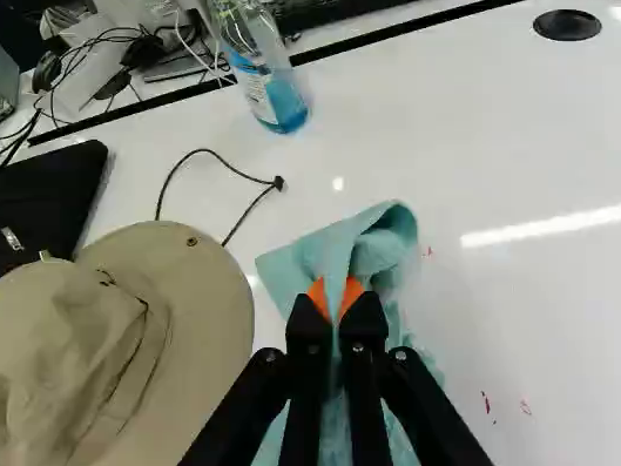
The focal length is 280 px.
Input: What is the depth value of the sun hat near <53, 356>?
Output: 0.212 metres
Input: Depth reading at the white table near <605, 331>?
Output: 0.196 metres
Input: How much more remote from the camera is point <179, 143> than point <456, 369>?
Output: 0.260 metres
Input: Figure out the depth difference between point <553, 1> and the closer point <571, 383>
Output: 0.224 metres
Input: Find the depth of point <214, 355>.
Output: 0.259 metres
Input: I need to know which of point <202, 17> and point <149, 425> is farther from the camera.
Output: point <202, 17>
